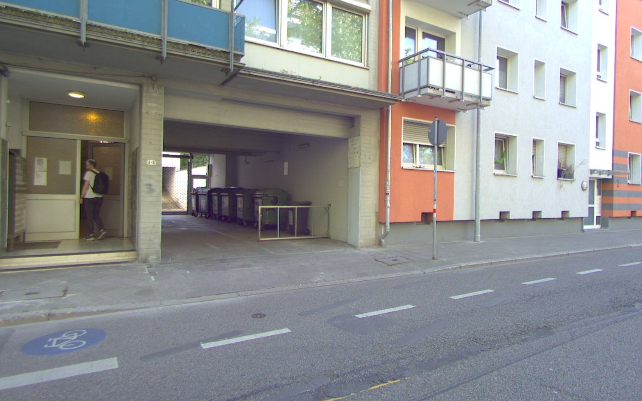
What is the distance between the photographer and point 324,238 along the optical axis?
10.8m

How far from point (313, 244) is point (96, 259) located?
478 cm

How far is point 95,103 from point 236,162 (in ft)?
32.3

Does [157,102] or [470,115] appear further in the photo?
[470,115]

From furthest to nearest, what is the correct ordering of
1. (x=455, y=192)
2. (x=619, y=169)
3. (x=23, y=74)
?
(x=619, y=169)
(x=455, y=192)
(x=23, y=74)

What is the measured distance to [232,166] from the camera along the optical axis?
19.2m

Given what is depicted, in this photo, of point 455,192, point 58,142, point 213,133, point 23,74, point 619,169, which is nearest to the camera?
point 23,74

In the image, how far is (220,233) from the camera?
11.6 metres

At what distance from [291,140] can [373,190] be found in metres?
4.61

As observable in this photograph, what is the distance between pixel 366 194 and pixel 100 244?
6501mm

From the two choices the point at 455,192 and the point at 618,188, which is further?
the point at 618,188

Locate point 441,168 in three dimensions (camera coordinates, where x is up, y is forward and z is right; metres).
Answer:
(0.91, 11.43, 3.59)

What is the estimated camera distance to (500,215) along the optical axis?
13390 mm

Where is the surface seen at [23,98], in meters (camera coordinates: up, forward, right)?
(2.17, 8.34, -6.57)

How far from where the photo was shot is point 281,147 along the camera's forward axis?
1445 cm

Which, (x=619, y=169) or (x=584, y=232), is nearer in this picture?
(x=584, y=232)

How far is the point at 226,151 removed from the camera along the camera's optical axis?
1605 cm

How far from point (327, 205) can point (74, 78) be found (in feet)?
22.9

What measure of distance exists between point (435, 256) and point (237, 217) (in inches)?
344

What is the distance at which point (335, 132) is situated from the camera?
1032 cm

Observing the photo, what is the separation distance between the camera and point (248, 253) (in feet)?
28.1

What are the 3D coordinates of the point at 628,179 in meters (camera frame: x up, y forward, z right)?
(0.94, 17.93, 14.28)

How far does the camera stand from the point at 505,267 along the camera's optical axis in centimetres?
818
